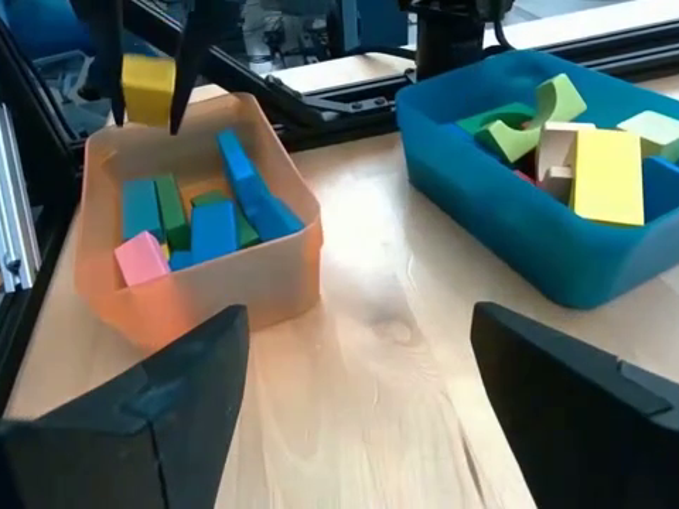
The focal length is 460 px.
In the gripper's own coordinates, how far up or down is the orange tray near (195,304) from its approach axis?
down by 5.2 centimetres
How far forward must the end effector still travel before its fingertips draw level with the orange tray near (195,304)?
about 11.6 centimetres
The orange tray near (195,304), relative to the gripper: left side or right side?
left
